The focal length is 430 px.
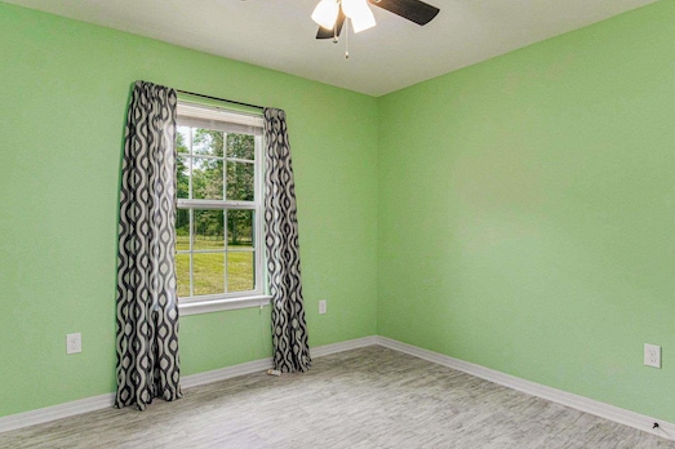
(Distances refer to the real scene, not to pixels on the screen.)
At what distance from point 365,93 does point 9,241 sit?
3106 millimetres

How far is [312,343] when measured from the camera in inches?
153

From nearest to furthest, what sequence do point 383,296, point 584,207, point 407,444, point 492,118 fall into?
point 407,444 < point 584,207 < point 492,118 < point 383,296

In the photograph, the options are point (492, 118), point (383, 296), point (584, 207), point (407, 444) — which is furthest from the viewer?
point (383, 296)

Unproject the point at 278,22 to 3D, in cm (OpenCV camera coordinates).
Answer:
(-38, -130, 279)

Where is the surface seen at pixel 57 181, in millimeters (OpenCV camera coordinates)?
(-1746, -270, 2757)

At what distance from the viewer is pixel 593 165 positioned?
8.91 feet

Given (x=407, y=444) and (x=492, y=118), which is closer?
(x=407, y=444)

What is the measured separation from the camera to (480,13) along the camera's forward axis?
8.59 ft

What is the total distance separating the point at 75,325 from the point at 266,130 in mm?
1930

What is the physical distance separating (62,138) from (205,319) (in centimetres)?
155

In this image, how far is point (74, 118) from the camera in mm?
2816

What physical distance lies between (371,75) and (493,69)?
1.02 m

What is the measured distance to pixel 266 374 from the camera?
3.45m

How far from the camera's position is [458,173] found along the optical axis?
3.58m

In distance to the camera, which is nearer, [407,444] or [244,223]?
[407,444]

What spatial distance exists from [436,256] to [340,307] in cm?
105

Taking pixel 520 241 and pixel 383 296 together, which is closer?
pixel 520 241

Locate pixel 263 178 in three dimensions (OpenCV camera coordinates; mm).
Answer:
(-620, -388, 3669)

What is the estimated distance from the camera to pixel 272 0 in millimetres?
2520

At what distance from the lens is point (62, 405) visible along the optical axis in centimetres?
273

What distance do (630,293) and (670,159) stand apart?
32.1 inches

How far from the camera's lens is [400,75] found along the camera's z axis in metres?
3.73
